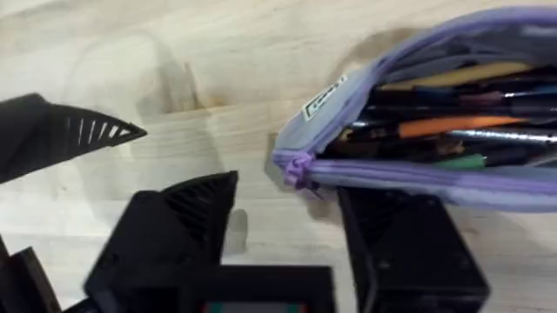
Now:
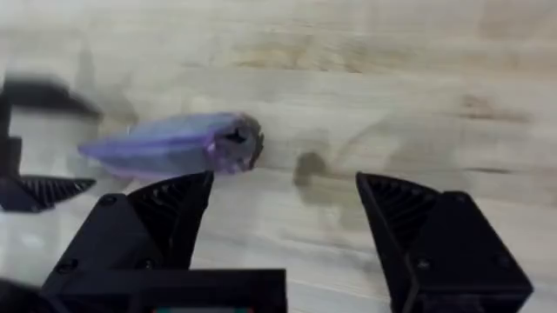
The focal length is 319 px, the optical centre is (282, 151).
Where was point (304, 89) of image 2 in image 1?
out of view
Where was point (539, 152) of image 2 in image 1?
out of view
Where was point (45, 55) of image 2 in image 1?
[136, 18]
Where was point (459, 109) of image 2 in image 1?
out of view
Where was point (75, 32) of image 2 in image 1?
out of view
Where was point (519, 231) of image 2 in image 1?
out of view
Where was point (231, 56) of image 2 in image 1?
out of view
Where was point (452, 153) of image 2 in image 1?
out of view
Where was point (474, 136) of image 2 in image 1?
out of view
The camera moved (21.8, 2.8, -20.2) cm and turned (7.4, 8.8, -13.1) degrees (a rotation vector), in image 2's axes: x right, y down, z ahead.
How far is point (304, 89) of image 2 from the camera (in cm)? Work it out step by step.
In image 1: out of view, so can't triangulate
Estimated depth ≈ 41.7 cm
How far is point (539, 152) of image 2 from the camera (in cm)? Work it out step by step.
In image 1: out of view, so can't triangulate
Estimated depth ≈ 35.8 cm
